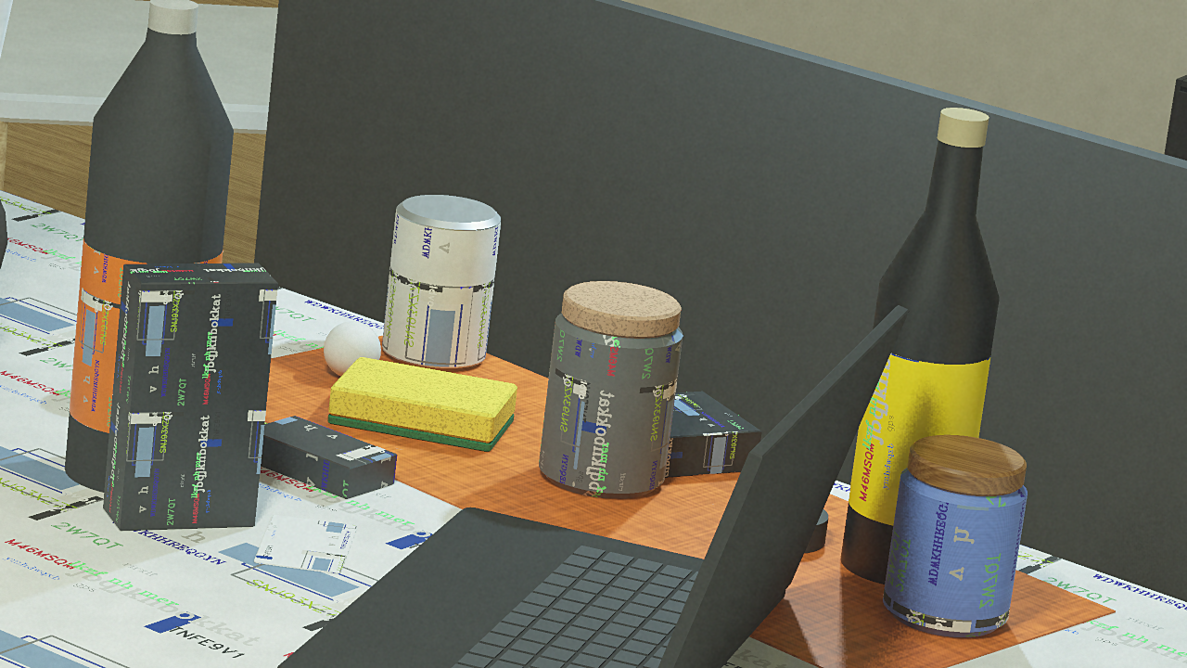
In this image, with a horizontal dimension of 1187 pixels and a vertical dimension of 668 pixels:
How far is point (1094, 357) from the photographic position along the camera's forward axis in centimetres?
316.7

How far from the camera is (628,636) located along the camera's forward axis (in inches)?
100.47

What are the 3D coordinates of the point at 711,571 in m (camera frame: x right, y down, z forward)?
(0.064, 0.129, 2.345)

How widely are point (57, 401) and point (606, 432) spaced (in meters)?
0.377

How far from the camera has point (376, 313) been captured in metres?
3.576

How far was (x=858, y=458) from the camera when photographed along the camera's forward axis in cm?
272.4

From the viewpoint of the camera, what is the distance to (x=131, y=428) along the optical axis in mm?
2640

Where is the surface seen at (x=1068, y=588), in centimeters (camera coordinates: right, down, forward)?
(30.5, 16.3, 275.7)

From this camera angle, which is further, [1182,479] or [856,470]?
[1182,479]

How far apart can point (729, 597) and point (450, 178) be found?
1108 millimetres

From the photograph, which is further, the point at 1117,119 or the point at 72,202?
the point at 1117,119

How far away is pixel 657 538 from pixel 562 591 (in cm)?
15.8

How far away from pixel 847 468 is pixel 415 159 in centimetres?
46.7

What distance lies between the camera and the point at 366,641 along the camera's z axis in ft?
8.200

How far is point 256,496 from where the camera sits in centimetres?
268.7

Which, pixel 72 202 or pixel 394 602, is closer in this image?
pixel 394 602

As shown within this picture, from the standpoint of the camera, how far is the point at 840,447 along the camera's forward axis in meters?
2.603
